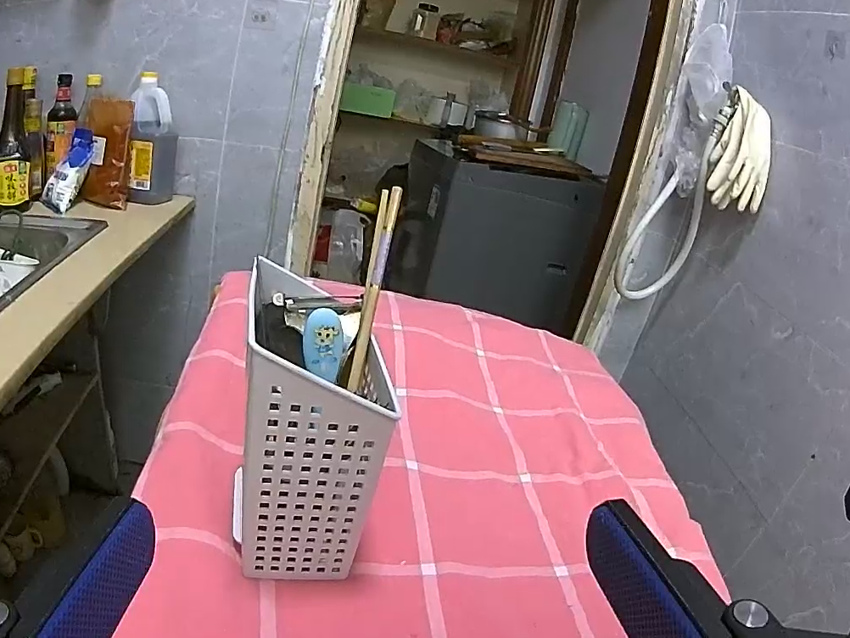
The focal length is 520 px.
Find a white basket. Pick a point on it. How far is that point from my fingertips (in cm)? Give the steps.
Where the fingertips would meet: pixel (370, 491), depth ≈ 13.1 cm
White basket: pixel (315, 447), depth ≈ 25.4 cm
Forward = object depth - fingertip depth = 25.4 - 13.1 = 12.3 cm
Right of the fingertips ≈ -2.7 cm
Down from the fingertips ≈ 1.1 cm
Total distance = √(forward² + right² + down²) = √(12.3² + (-2.7)² + 1.1²) = 12.6 cm
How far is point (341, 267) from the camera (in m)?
2.00
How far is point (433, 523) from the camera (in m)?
0.37
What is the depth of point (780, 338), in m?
0.71
